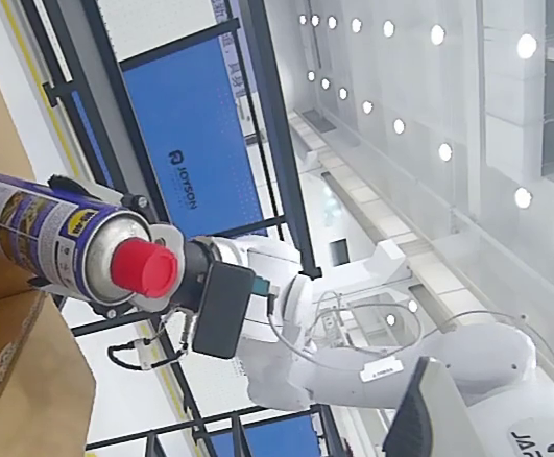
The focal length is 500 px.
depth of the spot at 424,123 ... 651 cm
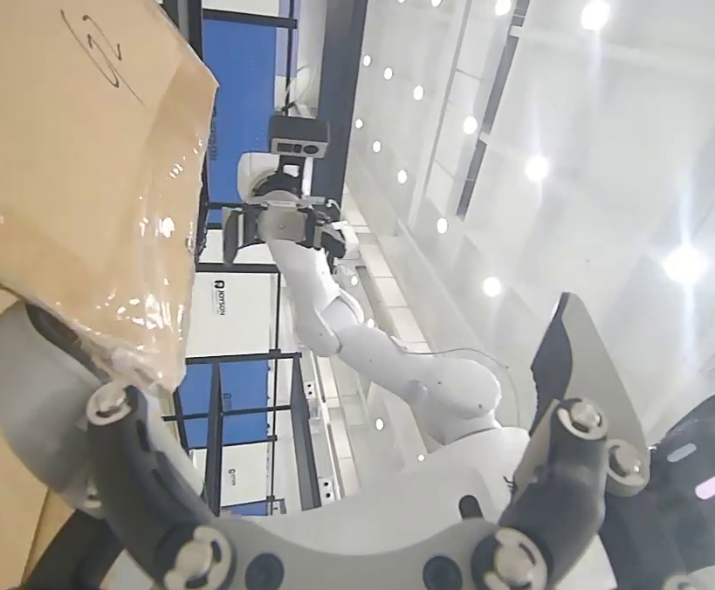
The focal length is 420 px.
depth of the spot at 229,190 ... 303 cm
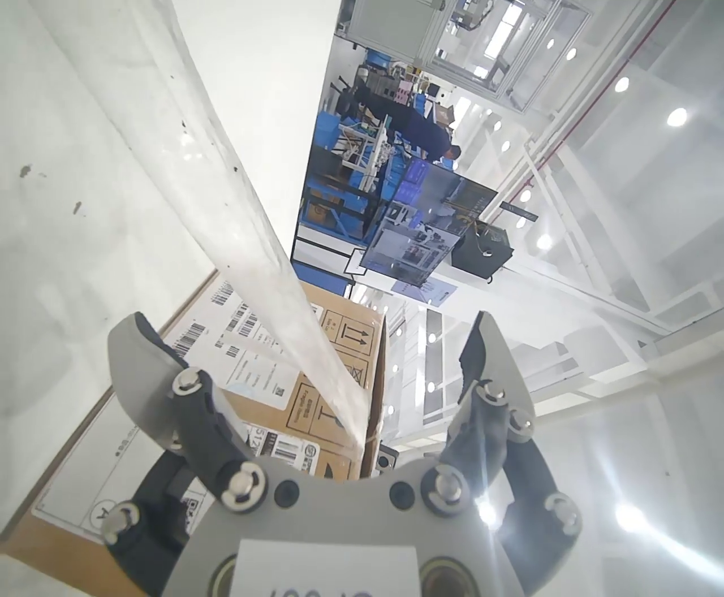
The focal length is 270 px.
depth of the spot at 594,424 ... 379 cm
